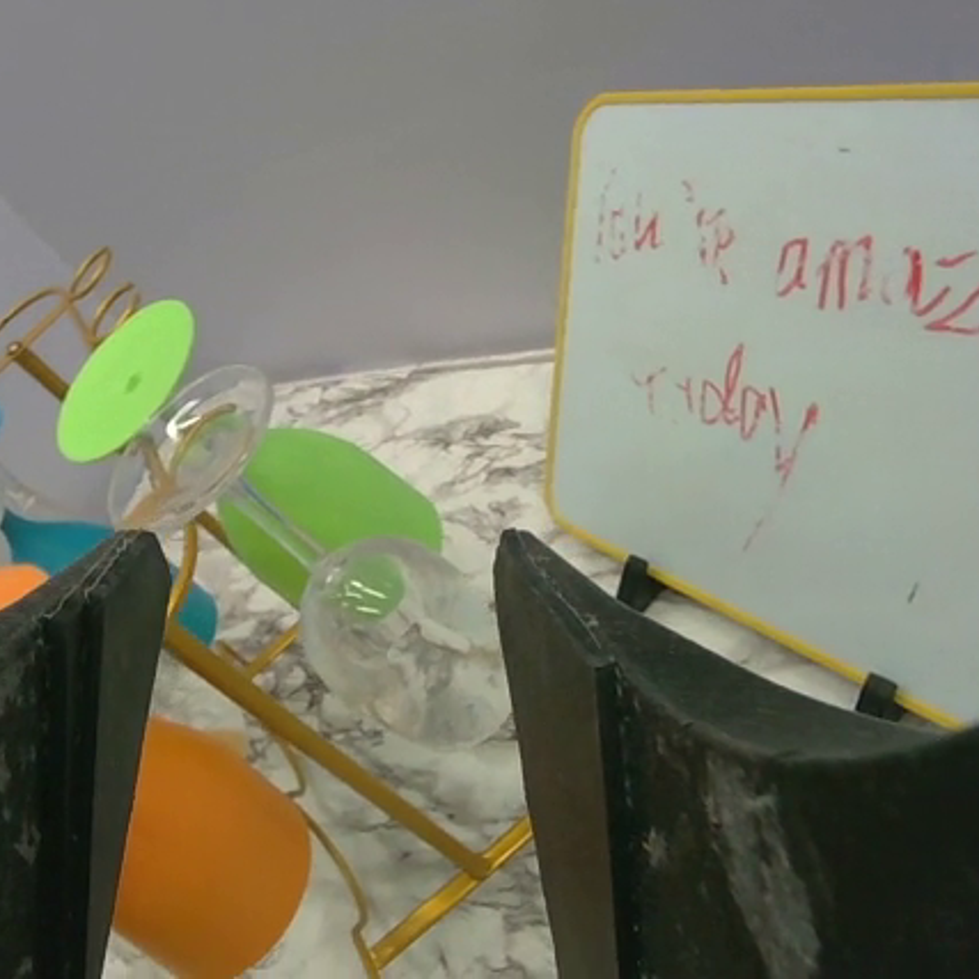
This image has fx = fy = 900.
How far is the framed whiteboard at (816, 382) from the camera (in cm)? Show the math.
Real size ≈ 28.2 cm
Opposite edges: (816, 90), (816, 659)
Size in the image = 659 - 90 = 569 px
Distance from the camera = focal length · real size / size in the image = 900 · 28.2 / 569 = 44.6 cm
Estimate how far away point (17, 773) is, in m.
0.09
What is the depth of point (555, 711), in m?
0.10
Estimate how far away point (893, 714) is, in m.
0.43
